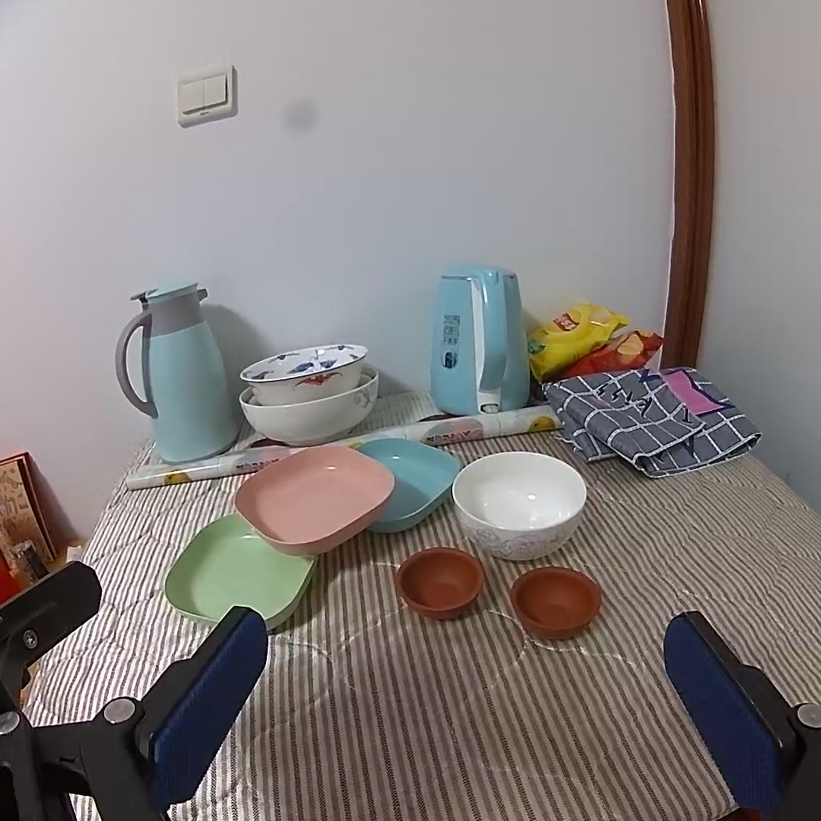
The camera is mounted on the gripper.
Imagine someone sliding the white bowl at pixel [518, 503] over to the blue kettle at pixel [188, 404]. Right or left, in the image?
Left.
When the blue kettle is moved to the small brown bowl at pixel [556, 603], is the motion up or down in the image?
Down.
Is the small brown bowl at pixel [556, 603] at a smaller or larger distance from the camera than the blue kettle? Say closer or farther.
Closer.
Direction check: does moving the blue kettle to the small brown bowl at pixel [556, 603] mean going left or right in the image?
Right.
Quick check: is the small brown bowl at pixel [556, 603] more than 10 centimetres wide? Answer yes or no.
No.
